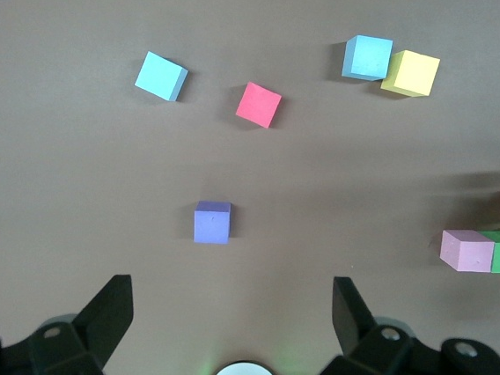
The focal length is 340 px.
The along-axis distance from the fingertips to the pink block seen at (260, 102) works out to 41 centimetres.
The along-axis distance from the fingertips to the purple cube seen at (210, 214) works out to 43 centimetres.
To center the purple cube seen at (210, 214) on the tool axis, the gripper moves 7 centimetres left and 6 centimetres down.
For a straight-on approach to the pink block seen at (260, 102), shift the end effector 2 centimetres right and 13 centimetres up.
